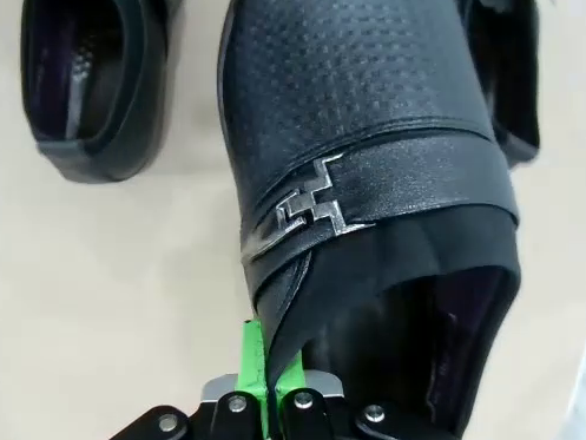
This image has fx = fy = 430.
[INFO] the black shoe at <361, 172> range from camera (cm): 10.2
[INFO] farther one between the point at <351, 208> and the point at <104, 326>: point at <104, 326>
[INFO] far object the point at <129, 235> vs the point at <469, 381>: point at <129, 235>
[INFO] the point at <336, 268> depth (from camera) (cm): 10.0
[INFO] d(the point at <104, 326>, the black shoe at <361, 172>) (cm): 26.3
[INFO] camera range to the point at <7, 228> (cm): 27.2
[INFO] viewer distance to the point at <381, 132> (cm): 10.3
[INFO] distance the point at <381, 132> to the point at <469, 381> (cm): 8.4
